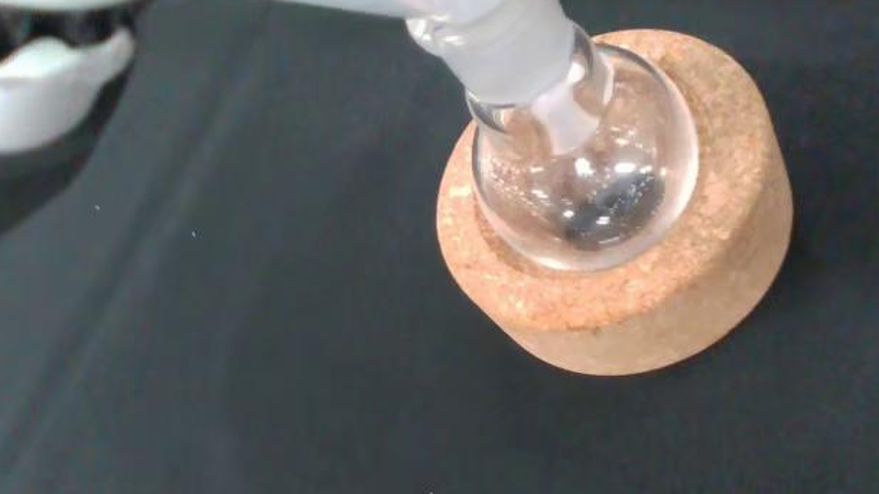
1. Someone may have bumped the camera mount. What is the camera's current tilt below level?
50°.
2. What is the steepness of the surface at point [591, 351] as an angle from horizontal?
89°.
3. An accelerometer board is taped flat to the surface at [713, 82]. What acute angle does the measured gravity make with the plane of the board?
89°.
